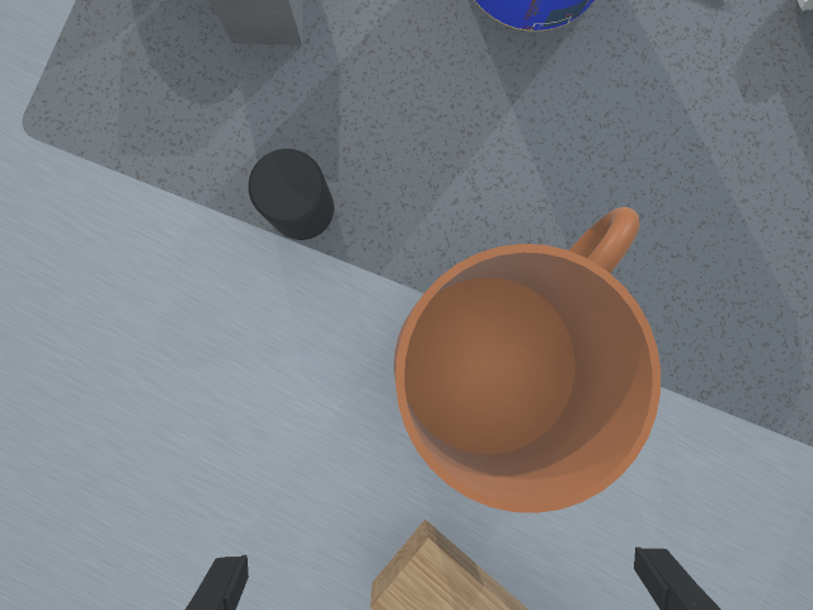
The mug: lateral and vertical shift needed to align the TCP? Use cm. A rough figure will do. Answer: Right 5 centimeters, up 0 centimeters.
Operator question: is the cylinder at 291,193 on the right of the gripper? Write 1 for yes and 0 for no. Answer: 0
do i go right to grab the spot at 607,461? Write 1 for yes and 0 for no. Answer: 1
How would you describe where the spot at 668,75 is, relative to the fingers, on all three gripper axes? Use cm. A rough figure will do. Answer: Right 13 centimeters, up 15 centimeters, forward 18 centimeters.
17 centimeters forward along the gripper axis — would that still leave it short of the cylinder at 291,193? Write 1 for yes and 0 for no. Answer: 0
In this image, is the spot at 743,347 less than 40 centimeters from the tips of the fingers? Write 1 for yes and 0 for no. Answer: 1
